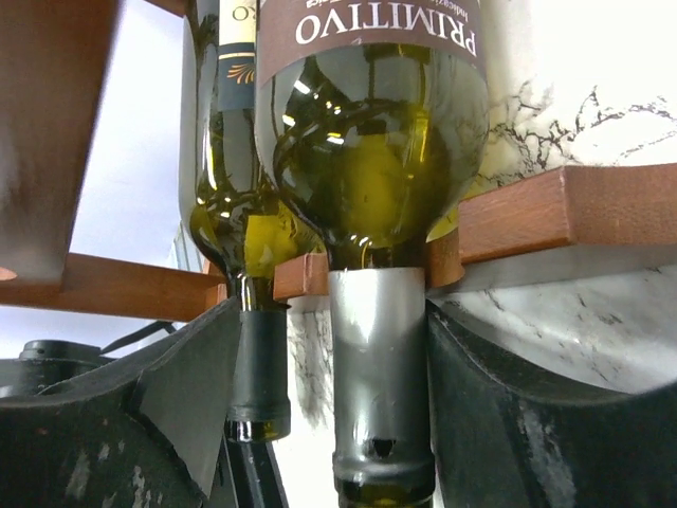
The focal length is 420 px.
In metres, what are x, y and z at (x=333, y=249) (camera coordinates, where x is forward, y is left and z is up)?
(0.119, 0.002, 0.002)

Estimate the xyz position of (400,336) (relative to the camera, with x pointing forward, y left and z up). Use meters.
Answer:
(0.109, -0.015, -0.021)

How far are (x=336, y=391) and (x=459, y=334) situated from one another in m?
0.037

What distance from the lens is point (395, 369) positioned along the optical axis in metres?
0.108

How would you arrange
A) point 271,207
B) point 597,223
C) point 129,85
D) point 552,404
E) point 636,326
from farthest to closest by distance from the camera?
point 129,85 > point 271,207 > point 636,326 > point 597,223 > point 552,404

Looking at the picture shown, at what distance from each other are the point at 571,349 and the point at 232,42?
0.183 meters

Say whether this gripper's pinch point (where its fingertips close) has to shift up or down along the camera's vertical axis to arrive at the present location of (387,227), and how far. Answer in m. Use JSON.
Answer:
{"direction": "up", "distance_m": 0.027}

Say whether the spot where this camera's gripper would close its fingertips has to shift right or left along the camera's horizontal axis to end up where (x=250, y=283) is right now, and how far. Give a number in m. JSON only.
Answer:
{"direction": "left", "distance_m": 0.036}

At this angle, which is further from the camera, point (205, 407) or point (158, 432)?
point (205, 407)

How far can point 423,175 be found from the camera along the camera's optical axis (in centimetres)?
10.7

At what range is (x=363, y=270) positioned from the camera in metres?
0.112

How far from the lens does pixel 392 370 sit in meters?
0.107

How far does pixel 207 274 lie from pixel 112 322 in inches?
15.97

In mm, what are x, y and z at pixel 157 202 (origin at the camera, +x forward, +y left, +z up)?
(503, 225, 66)

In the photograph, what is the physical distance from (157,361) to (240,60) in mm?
146

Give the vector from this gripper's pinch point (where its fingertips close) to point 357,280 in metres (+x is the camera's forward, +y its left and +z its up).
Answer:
(-0.037, -0.010, 0.013)

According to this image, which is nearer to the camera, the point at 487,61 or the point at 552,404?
the point at 552,404

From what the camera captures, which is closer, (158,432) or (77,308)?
(158,432)

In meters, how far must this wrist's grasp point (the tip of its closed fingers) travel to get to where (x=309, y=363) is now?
0.080

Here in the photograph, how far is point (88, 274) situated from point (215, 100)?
0.371 feet

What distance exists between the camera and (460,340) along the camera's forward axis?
10.3 centimetres

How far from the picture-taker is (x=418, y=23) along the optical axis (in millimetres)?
102

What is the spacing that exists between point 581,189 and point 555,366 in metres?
0.058

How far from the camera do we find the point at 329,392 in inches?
7.82

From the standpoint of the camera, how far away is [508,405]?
6.9 centimetres

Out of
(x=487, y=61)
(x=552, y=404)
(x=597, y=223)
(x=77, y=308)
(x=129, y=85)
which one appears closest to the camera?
(x=552, y=404)

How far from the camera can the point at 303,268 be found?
15.6cm
